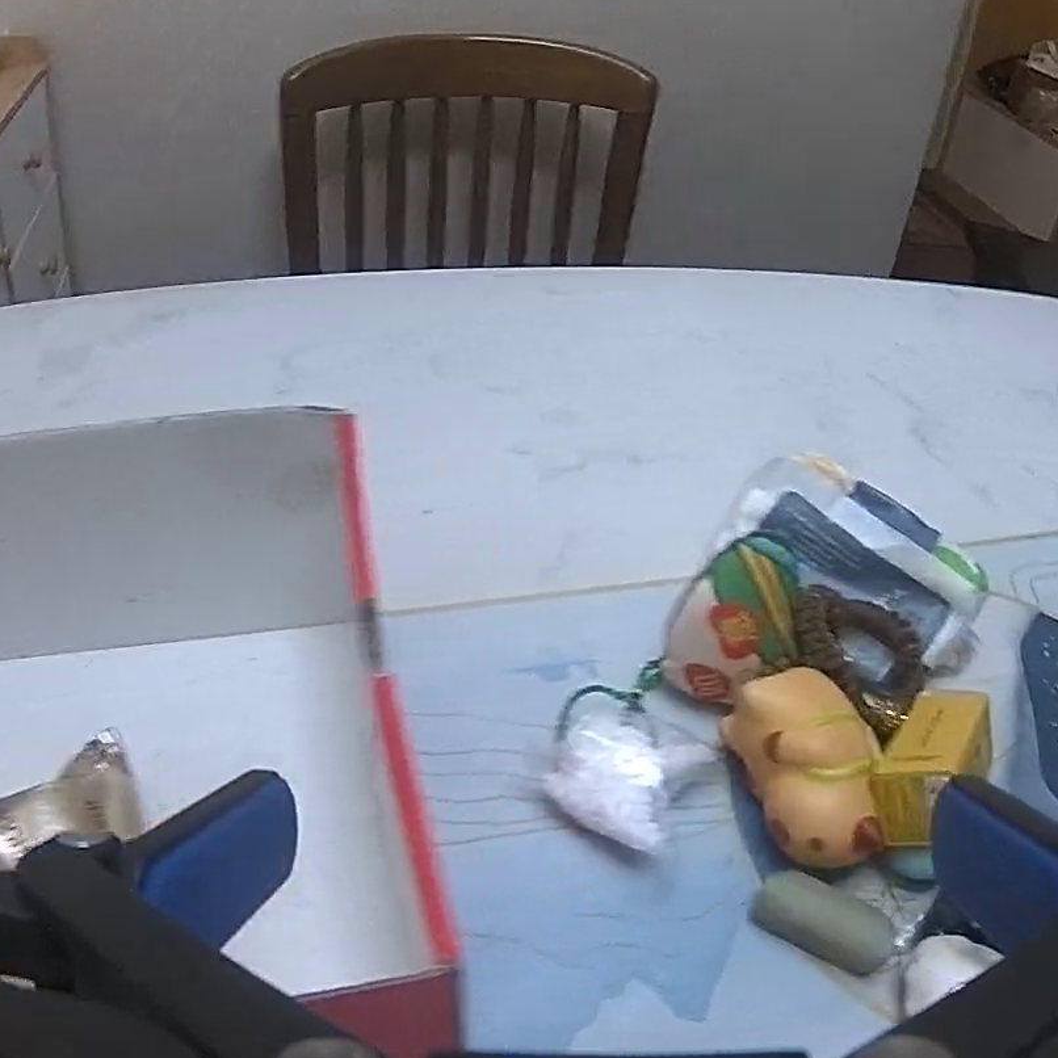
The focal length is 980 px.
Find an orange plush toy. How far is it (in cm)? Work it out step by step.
Pixel: (797, 734)
Edges: (768, 678), (860, 861)
Apparent size = sqrt((860 - 768)^2 + (861 - 678)^2) = 205 px
True size ≈ 7.3 cm
Distance = focal length * true size / apparent size = 980 * 7.3 / 205 = 34.9 cm
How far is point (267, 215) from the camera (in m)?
1.159
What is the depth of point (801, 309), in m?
0.653
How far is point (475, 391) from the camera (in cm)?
52.9
